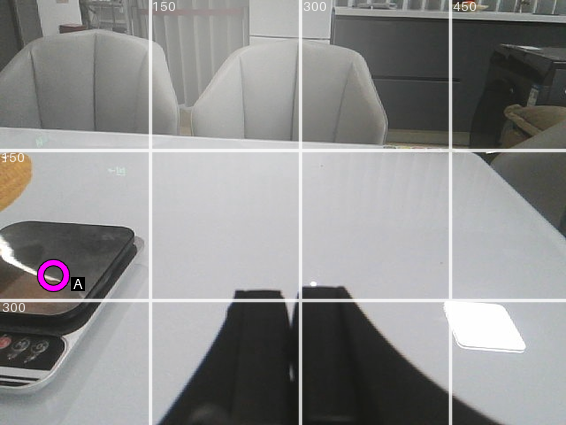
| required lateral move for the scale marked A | left |
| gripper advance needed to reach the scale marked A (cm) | 23 |
